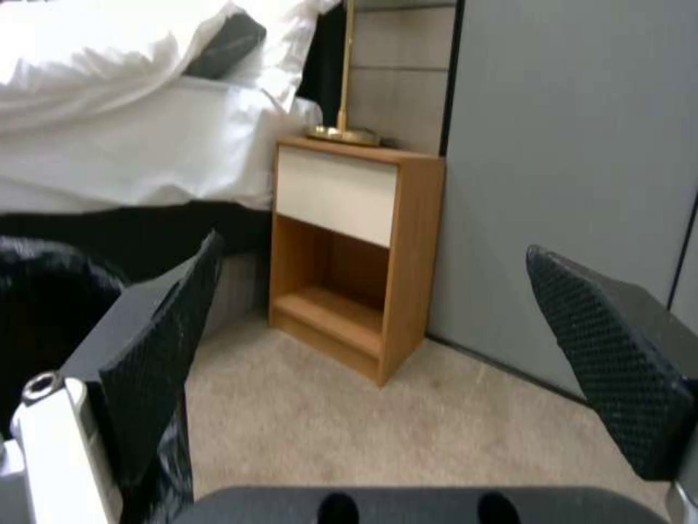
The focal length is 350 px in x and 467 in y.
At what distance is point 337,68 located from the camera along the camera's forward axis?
1.136 m

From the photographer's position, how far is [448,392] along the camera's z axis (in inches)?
35.25

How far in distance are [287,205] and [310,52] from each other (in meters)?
0.448

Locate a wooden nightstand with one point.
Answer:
[350,248]

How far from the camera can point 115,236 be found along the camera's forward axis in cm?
69.3

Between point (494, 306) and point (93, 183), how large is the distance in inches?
37.76

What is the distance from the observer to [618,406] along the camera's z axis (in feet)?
0.281

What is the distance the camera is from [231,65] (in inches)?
37.86

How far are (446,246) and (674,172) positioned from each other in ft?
1.699

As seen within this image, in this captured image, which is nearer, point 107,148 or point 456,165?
point 107,148

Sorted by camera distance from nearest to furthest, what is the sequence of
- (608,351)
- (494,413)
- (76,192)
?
(608,351), (76,192), (494,413)

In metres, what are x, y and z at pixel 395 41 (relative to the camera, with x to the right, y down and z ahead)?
(0.133, -0.488, 1.031)

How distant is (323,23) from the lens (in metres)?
1.127

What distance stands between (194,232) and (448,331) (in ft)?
2.449

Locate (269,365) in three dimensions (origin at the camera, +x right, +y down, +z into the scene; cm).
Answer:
(-20.6, 19.4, 90.7)

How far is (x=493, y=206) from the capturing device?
0.964 meters

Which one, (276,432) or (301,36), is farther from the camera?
(301,36)

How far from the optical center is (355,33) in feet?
3.602
